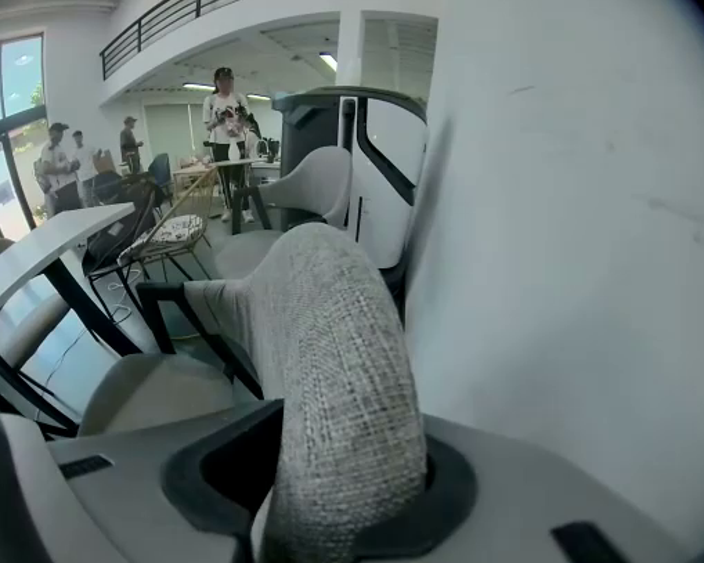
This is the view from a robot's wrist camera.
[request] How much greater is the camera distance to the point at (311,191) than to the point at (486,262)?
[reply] 42.6 centimetres behind.
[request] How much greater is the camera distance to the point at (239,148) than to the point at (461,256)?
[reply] 109.8 centimetres behind.
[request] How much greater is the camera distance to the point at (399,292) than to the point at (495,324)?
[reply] 96.1 centimetres behind.
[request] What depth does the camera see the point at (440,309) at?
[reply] About 62.3 centimetres.
